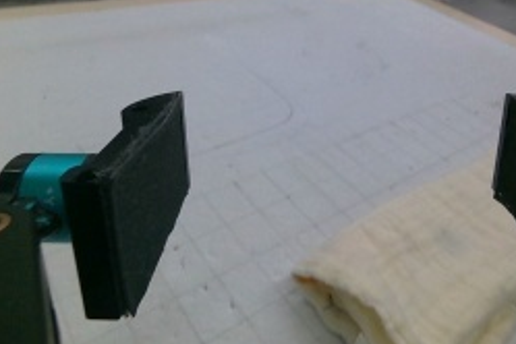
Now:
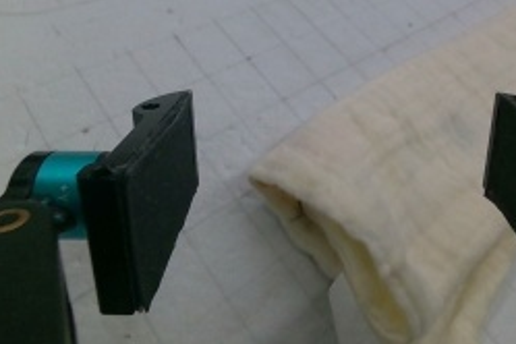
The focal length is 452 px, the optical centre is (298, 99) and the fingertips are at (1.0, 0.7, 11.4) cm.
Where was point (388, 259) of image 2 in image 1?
[392, 319]
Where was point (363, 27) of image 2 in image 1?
[373, 171]
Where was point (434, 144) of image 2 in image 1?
[429, 251]
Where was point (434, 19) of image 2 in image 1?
[429, 163]
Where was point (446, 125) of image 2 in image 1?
[438, 237]
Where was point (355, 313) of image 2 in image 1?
out of view
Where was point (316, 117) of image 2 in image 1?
[338, 232]
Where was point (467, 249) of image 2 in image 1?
[458, 326]
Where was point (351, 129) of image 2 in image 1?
[364, 239]
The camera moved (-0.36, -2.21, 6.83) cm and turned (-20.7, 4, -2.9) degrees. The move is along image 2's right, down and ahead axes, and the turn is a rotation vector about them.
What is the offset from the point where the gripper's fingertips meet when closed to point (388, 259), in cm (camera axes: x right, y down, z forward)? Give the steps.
Match in image 1: (392, 319)
Lens distortion: small
Corrected for the turn = (392, 319) rotated by (20.7, -4, 2.9) degrees = (346, 142)
Parallax in y = 142 − 259 = -117 px
Pixels from centre = 142 − 99 = 43 px
Depth = (focal length × move down − pixels from centre × move ahead) ÷ parallax = (452 × (-2.21) − 43 × 6.83) ÷ (-117) = (-998.92 − 293.69) ÷ (-117) = -1292.61 ÷ (-117) = 11.0 cm
Right of the camera = (x − centre x) × depth ÷ focal length = (388 − 298) × 11.0 ÷ 452 = 2.2 cm
Down from the camera = (y − centre y) × depth ÷ focal length = (259 − 99) × 11.0 ÷ 452 = 3.9 cm
Offset = (right, down, depth) − fingertips = (2.2, 3.9, 11.0) − (1.0, 0.7, 11.4) = (1.2, 3.2, -0.4) cm
Is that point where the fingertips would close? no
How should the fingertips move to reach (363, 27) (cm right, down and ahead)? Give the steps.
Match in image 1: (373, 171)
Lens distortion: small
Corrected for the turn = (373, 171) rotated by (20.7, -4, 2.9) degrees = (341, 9)
Parallax in x = 341 − 363 = -22 px
Pixels from centre = 341 − 298 = 43 px
Depth = (focal length × move right − pixels from centre × move ahead) ÷ parallax = (452 × (-0.36) − 43 × 6.83) ÷ (-22) = (-162.72 − 293.69) ÷ (-22) = -456.41 ÷ (-22) = 20.7 cm
Right of the camera = (x − centre x) × depth ÷ focal length = (363 − 298) × 20.7 ÷ 452 = 3.0 cm
Down from the camera = (y − centre y) × depth ÷ focal length = (27 − 99) × 20.7 ÷ 452 = -3.3 cm
Offset = (right, down, depth) − fingertips = (3.0, -3.3, 20.7) − (1.0, 0.7, 11.4) = (2.0, -4.0, 9.3) cm
Is that point where the fingertips would close? no
